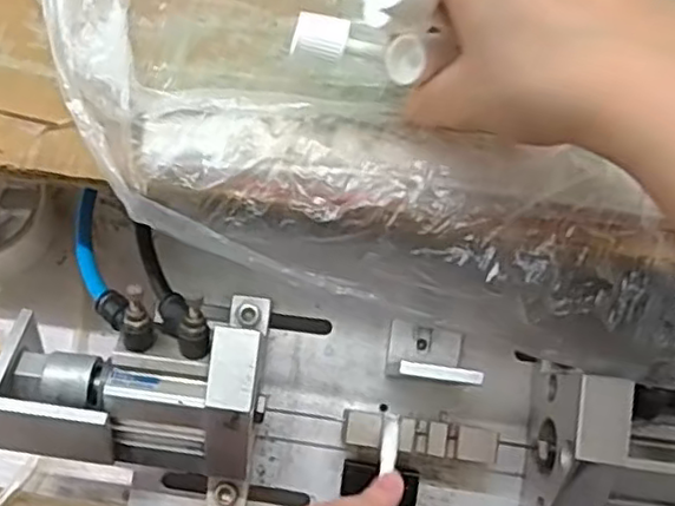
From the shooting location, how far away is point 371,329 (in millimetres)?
390

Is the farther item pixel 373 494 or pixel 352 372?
pixel 352 372

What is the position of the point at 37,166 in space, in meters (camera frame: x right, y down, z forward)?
(-0.131, -0.038, 0.312)

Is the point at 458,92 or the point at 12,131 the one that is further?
the point at 12,131

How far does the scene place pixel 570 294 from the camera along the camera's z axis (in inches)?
11.98

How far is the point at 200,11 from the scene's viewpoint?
358 mm

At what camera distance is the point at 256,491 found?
37.4 centimetres

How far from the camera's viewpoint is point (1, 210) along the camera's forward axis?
18.26 inches

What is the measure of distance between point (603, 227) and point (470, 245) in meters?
0.052

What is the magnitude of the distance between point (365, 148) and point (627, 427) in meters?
0.157

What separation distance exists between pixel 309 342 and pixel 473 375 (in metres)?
0.093

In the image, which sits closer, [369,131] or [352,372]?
[369,131]

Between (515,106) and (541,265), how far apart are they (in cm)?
7.2

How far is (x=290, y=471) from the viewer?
37.8 centimetres

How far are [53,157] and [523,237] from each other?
0.198m

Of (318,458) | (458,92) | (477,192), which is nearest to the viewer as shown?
(458,92)

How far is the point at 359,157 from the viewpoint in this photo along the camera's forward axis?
29.9cm

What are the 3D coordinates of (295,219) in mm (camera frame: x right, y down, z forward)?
(-17, -13, 297)

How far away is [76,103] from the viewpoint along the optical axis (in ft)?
0.957

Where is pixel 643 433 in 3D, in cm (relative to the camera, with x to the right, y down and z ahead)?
(12.9, 7.8, 33.4)

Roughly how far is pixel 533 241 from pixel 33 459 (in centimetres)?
28.0

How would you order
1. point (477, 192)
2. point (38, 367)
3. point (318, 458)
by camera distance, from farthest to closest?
point (318, 458) → point (38, 367) → point (477, 192)

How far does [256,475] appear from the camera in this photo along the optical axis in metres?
0.375
